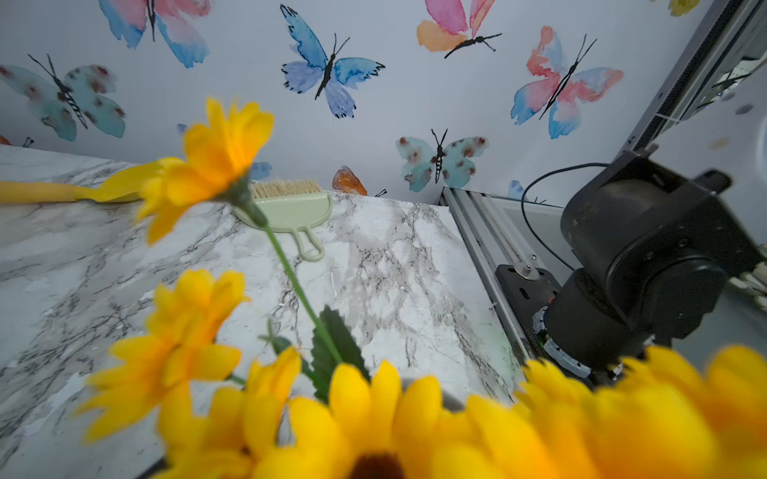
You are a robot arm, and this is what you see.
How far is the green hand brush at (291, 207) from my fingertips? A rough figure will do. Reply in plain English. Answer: Straight-line range from the fingertips to the green hand brush at (291, 207): 29 cm.
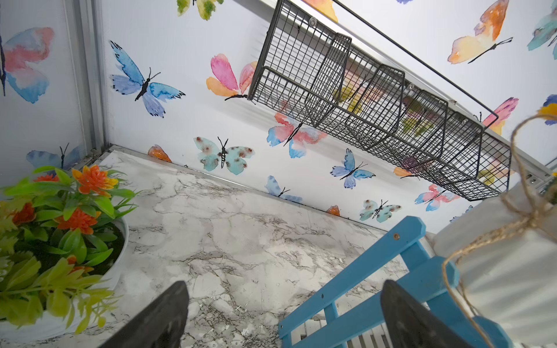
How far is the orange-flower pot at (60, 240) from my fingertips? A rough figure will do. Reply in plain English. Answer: Straight-line range from the fingertips to the orange-flower pot at (60, 240): 23 cm.
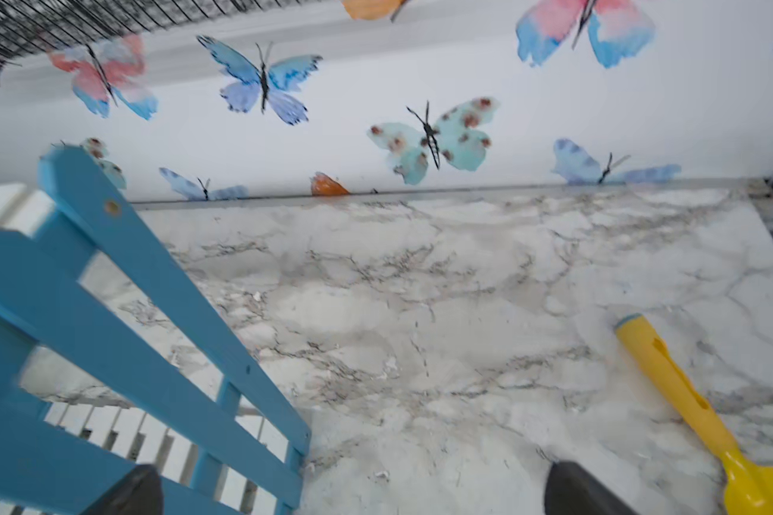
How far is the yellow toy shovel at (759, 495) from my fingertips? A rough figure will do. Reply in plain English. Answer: Straight-line range from the fingertips to the yellow toy shovel at (759, 495): 33 cm.
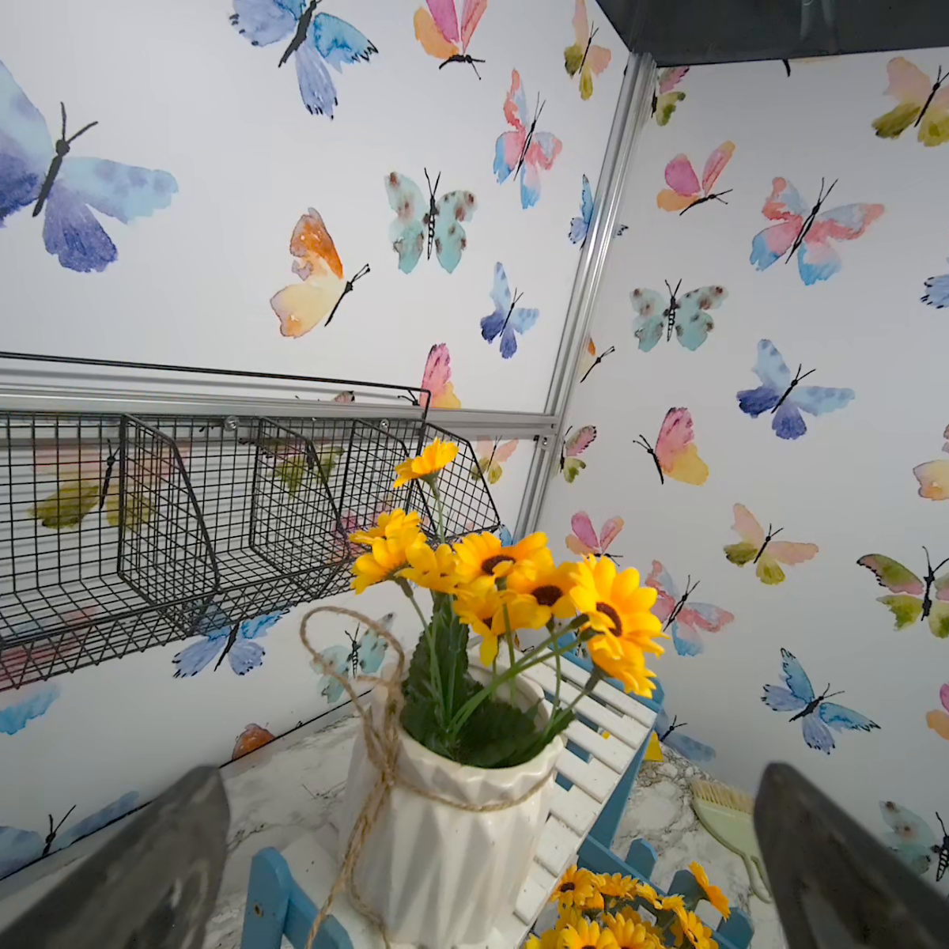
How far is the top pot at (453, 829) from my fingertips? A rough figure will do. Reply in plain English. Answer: Straight-line range from the fingertips to the top pot at (453, 829): 13 cm.
